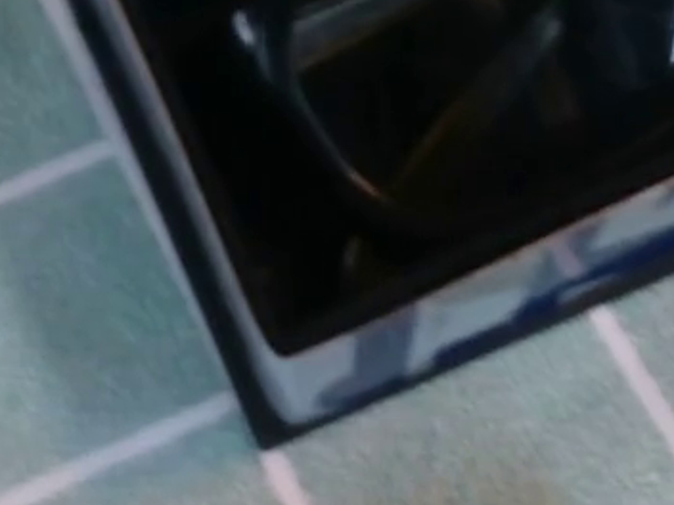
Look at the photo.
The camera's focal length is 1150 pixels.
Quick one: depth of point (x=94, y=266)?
6.6 inches

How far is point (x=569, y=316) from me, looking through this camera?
6.4 inches

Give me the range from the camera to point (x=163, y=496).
6.1 inches

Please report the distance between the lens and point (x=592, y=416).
6.2 inches

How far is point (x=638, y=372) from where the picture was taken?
6.3 inches

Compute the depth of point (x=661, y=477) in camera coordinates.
6.1 inches

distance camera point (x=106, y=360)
6.4 inches

